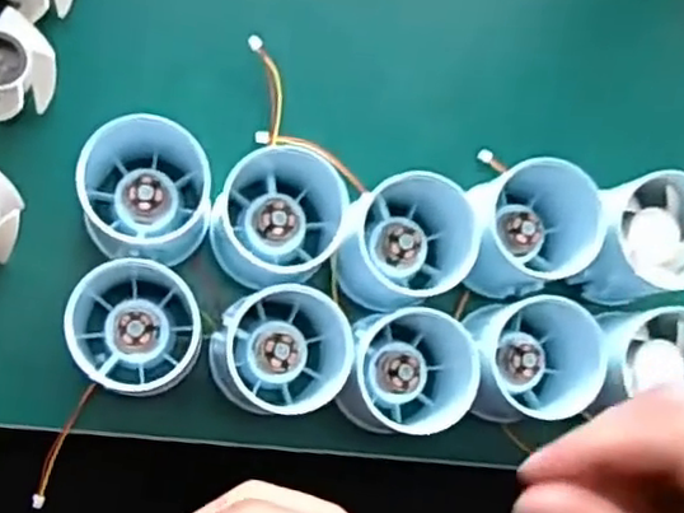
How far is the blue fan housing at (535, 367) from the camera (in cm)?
36.2
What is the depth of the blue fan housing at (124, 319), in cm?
34.6
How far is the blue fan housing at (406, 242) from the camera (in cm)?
36.2
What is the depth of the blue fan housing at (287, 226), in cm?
36.0
